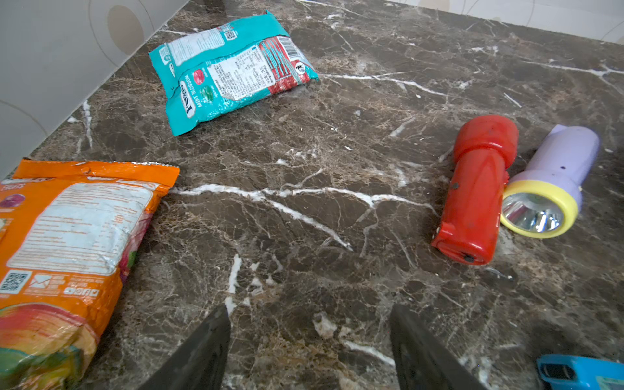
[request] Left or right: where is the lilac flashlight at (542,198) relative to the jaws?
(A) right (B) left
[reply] A
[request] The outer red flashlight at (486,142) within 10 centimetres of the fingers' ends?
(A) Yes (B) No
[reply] B
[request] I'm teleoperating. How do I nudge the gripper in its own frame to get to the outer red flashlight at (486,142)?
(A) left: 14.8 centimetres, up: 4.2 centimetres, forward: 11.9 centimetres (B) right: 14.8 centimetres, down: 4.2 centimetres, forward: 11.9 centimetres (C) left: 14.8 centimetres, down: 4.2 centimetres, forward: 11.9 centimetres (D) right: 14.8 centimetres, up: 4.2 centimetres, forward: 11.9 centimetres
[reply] D
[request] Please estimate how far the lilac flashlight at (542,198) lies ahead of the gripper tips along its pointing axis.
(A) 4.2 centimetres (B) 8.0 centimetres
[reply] B
